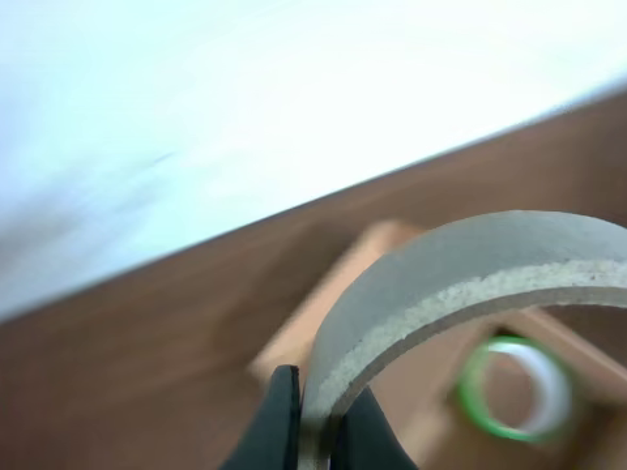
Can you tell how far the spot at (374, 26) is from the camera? Somewhere near 331 mm.
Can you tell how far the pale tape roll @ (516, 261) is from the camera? Somewhere near 64 mm.
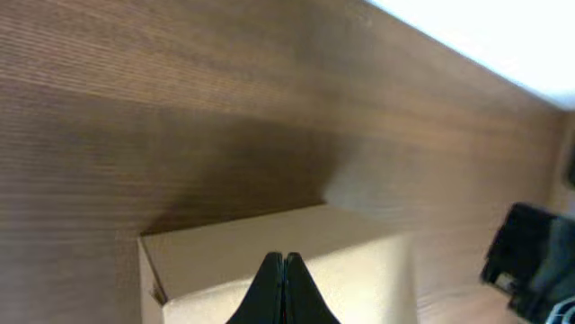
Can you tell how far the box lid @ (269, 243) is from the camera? Somewhere near 213 mm.
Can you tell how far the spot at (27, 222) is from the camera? Somewhere near 186 mm.
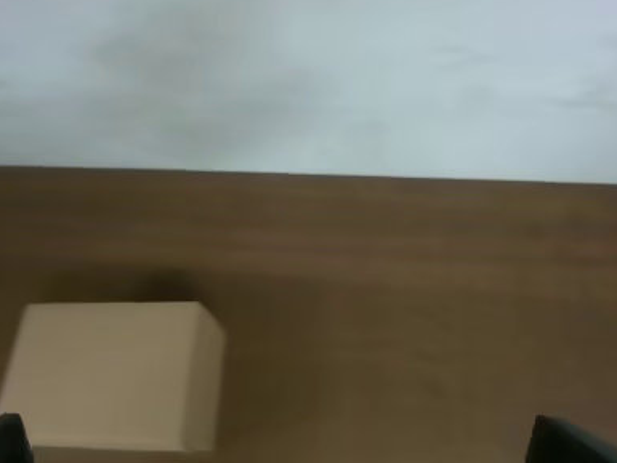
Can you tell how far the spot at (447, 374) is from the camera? Somewhere near 550 mm.
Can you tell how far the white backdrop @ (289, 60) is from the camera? Somewhere near 534 mm.
